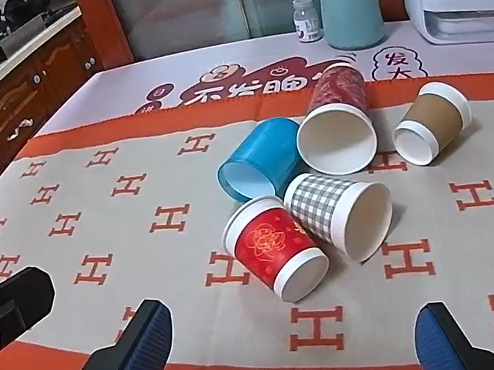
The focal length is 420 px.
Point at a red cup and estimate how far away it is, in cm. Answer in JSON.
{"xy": [272, 246], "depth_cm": 36.6}
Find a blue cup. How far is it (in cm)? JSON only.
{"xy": [265, 162], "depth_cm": 46.4}
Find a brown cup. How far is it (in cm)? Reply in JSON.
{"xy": [440, 112], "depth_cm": 46.5}
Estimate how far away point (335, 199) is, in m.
0.381
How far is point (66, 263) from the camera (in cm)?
49.0
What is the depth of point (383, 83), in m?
0.649
